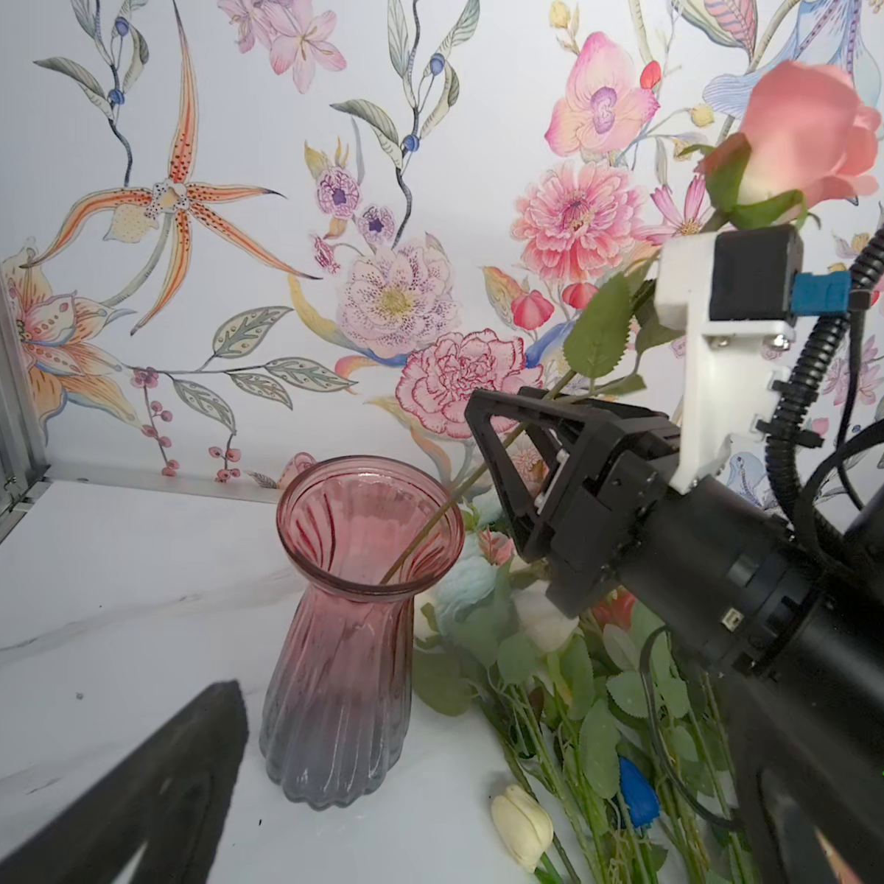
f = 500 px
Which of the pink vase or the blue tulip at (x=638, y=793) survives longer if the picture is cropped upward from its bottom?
The pink vase.
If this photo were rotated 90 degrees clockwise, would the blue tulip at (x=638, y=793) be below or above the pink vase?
Below.
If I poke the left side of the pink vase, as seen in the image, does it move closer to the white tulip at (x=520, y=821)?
Yes.
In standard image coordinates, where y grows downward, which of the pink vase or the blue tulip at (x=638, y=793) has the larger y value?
The blue tulip.
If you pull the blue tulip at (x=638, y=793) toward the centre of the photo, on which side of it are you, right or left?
Left.
